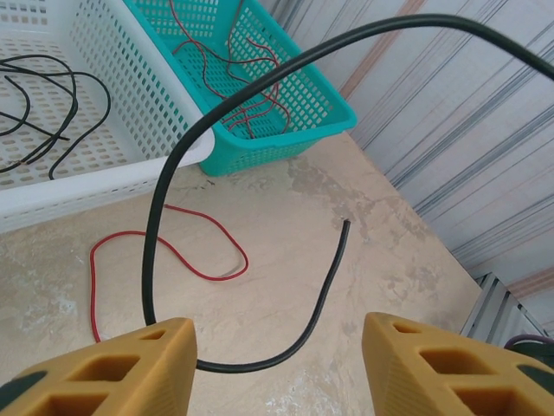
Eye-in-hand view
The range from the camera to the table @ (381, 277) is 49.6 centimeters.
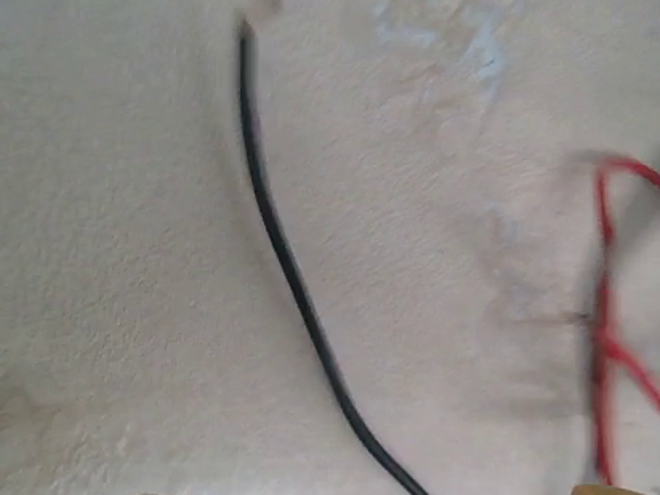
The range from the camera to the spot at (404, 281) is 15.2 centimeters.
